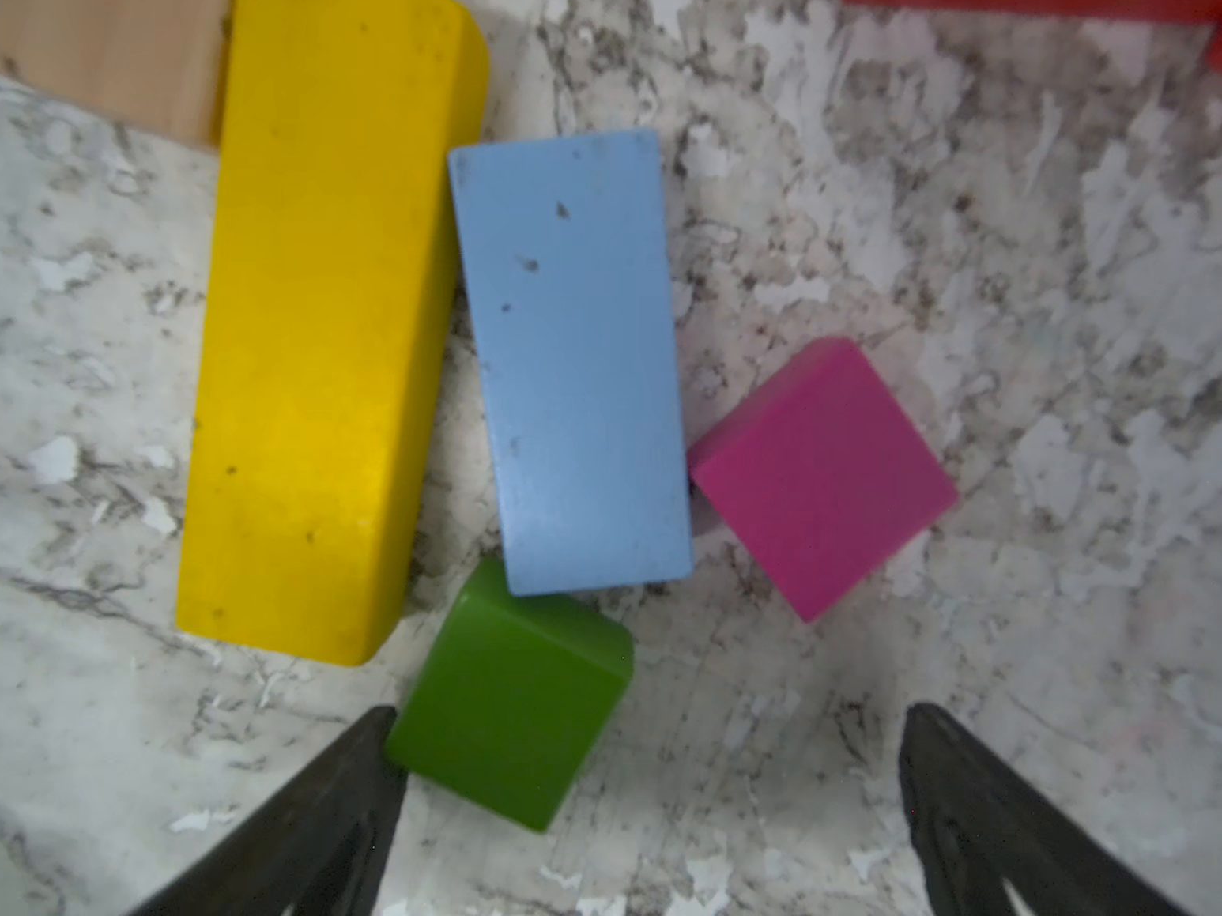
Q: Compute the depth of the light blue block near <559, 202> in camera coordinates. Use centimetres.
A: 7.3 cm
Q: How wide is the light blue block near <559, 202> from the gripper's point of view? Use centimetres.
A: 2.8 cm
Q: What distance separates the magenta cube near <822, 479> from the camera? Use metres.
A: 0.079 m
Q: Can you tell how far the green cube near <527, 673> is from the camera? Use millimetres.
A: 82 mm
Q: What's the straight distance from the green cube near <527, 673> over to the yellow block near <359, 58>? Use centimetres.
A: 8.4 cm
